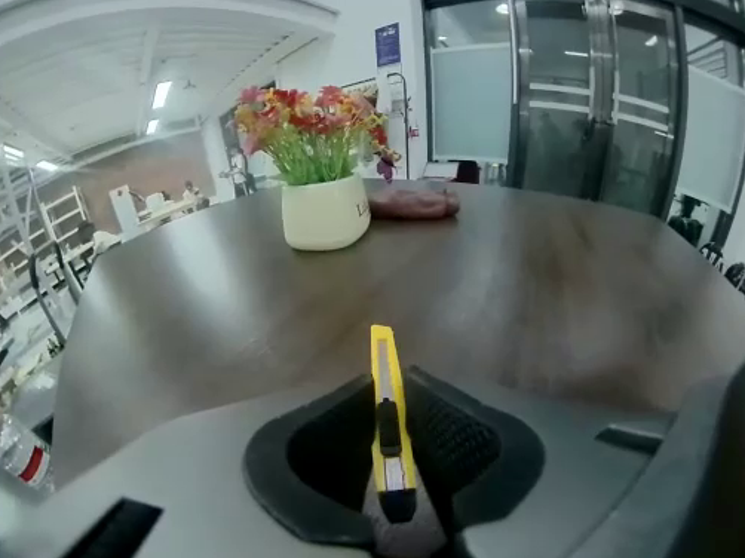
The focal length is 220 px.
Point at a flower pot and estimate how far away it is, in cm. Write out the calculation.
Position in the image: (325, 215)
Endpoints: (320, 183), (331, 249)
Apparent size = √((331 − 320)² + (249 − 183)²) = 67 px
Real size ≈ 8.0 cm
Distance from the camera = focal length × real size ÷ apparent size = 220 × 8.0 ÷ 67 = 26.3 cm
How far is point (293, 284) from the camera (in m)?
0.216
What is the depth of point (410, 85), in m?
1.906
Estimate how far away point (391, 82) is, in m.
1.841
